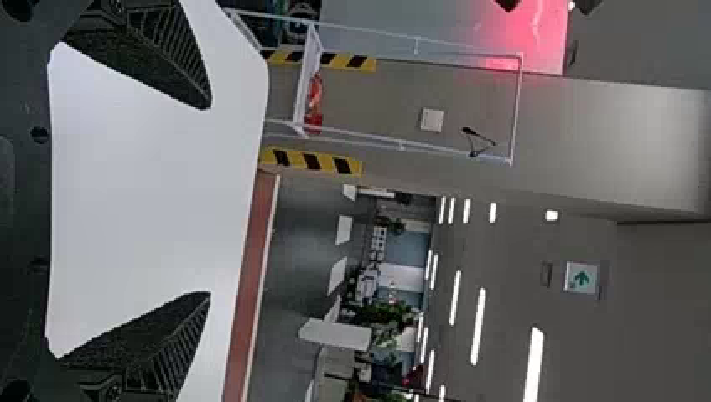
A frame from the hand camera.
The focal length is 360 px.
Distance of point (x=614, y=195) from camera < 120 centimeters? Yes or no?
no
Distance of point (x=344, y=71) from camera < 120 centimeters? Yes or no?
no
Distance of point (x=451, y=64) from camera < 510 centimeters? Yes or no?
yes
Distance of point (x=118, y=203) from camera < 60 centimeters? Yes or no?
yes
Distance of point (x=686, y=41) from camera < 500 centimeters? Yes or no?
yes
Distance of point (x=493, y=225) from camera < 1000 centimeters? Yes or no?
yes
